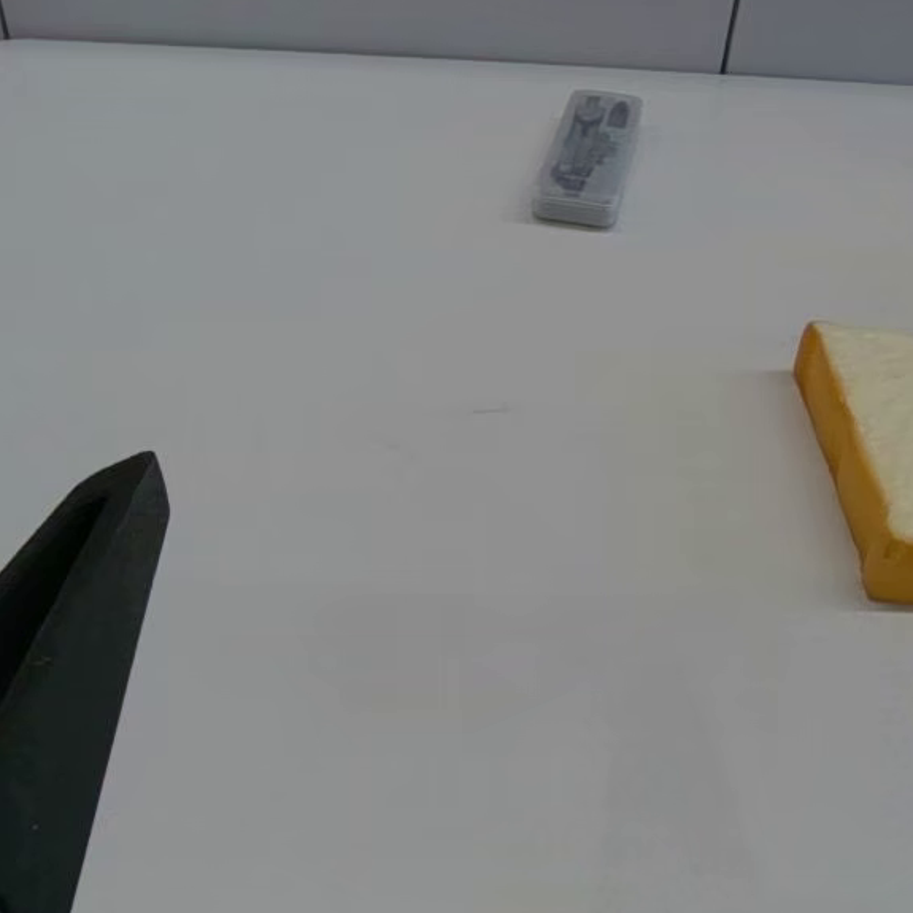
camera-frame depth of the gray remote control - 429 millimetres
